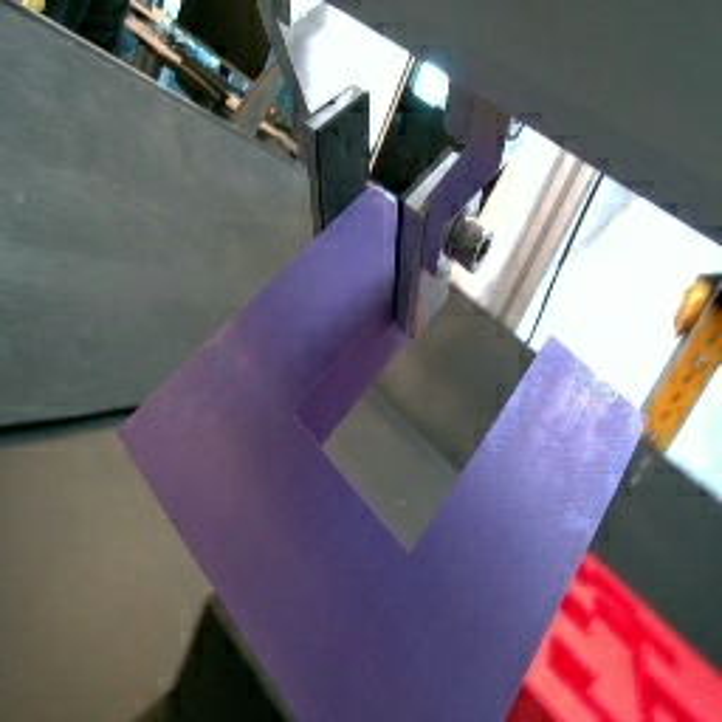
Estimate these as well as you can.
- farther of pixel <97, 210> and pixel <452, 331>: pixel <452, 331>
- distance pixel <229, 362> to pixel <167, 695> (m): 0.117
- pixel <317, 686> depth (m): 0.126
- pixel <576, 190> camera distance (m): 0.559
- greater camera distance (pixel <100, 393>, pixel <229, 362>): pixel <100, 393>
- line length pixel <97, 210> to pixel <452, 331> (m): 0.410
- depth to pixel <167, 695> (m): 0.192
